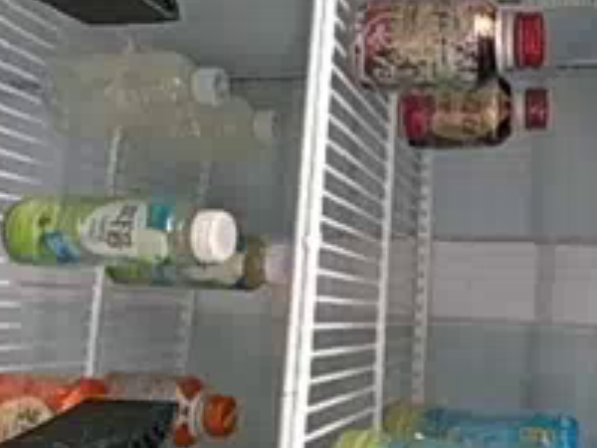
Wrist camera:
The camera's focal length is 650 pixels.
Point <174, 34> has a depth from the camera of twenty-seven inches.
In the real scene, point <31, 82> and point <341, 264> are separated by twelve inches, point to point.
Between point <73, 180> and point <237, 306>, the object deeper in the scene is point <237, 306>.
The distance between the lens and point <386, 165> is twenty-two inches.
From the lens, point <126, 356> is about twenty-nine inches away.
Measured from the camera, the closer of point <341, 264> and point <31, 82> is point <341, 264>.
